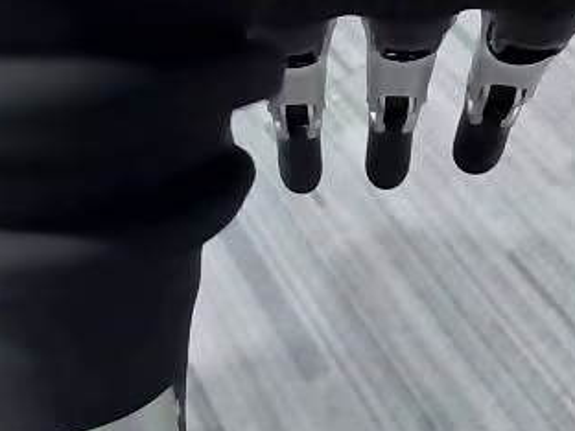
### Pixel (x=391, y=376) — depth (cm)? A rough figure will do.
about 59 cm

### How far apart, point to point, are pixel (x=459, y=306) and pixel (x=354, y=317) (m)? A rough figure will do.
about 0.12 m

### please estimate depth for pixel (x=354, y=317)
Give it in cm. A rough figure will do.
about 63 cm

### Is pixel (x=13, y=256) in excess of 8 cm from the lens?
no

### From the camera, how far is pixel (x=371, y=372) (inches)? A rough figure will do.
about 23 in

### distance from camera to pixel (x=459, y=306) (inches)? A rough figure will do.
about 24 in

